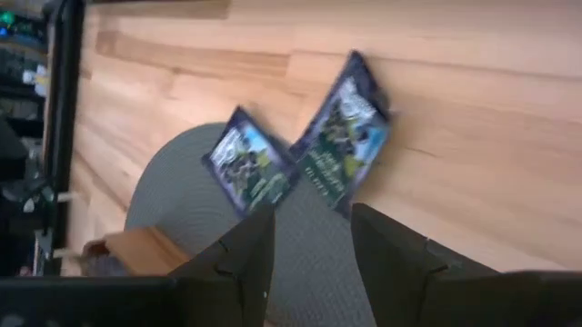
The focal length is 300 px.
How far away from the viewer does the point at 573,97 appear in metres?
0.114

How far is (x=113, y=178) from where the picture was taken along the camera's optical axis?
388 millimetres

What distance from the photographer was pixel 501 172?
12.8 cm

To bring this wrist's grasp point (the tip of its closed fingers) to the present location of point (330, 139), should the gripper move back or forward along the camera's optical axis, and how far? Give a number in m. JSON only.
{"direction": "forward", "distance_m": 0.063}

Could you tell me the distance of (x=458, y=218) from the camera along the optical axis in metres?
0.138

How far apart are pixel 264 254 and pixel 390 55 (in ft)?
0.431

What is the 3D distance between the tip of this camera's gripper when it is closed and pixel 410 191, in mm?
69

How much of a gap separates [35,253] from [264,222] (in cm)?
67.2

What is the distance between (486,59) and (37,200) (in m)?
0.640

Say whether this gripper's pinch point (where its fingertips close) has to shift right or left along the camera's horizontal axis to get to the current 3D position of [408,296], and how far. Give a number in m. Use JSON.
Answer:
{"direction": "right", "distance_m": 0.017}

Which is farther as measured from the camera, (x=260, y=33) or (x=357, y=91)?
(x=260, y=33)

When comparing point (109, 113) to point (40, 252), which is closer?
point (109, 113)

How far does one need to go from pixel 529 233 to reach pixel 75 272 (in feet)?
1.991

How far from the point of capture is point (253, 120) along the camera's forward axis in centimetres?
21.2

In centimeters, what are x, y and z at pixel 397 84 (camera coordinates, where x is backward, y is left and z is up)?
(-15.6, -5.8, 4.3)

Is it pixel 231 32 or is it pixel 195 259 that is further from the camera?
pixel 231 32

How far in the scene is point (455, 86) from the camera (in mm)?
139

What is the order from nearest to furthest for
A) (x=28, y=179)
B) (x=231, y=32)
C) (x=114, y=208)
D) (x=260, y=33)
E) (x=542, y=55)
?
(x=542, y=55)
(x=260, y=33)
(x=231, y=32)
(x=114, y=208)
(x=28, y=179)

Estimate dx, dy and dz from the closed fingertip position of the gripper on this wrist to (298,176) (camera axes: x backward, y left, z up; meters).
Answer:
(-0.085, 0.004, 0.011)

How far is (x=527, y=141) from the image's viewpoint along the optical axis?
122 millimetres

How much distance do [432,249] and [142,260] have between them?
0.249 meters

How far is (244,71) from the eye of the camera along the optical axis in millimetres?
230

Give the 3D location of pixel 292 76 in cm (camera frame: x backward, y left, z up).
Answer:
(-20.0, -0.3, 6.0)

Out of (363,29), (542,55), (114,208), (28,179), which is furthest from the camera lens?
(28,179)

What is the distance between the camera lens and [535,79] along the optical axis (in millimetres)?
121

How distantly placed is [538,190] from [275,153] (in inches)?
5.51

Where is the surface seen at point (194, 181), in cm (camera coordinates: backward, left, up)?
(-27.0, 8.6, -1.5)
